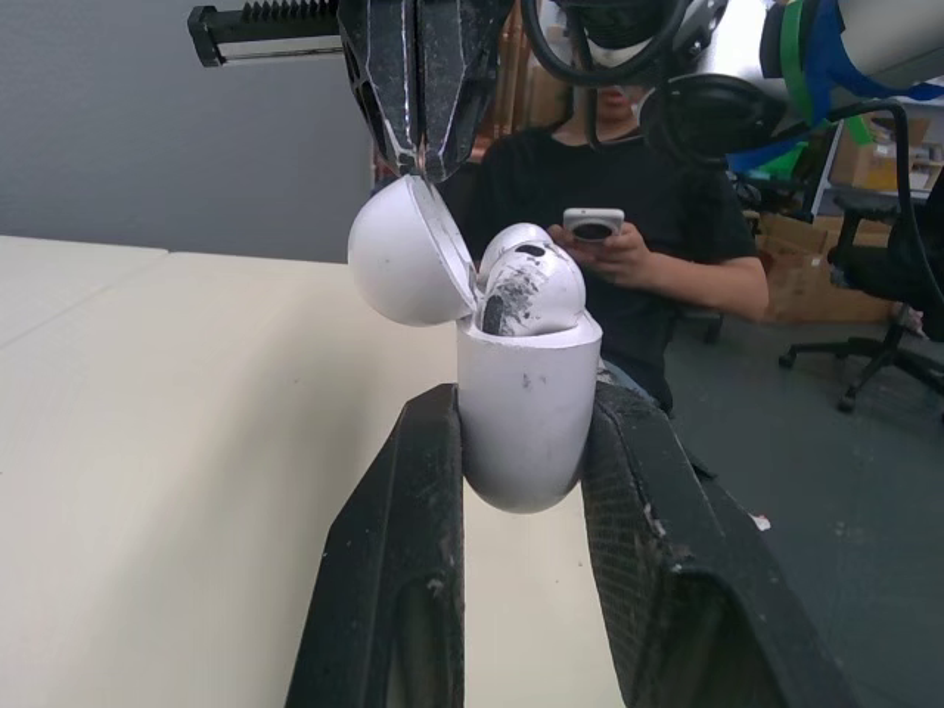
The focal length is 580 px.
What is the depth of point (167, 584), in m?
0.196
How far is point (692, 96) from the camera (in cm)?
25.7
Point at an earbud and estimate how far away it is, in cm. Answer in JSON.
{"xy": [536, 294], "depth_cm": 7.6}
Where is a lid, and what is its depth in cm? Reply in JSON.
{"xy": [407, 254], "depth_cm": 7.4}
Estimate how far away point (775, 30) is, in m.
0.240
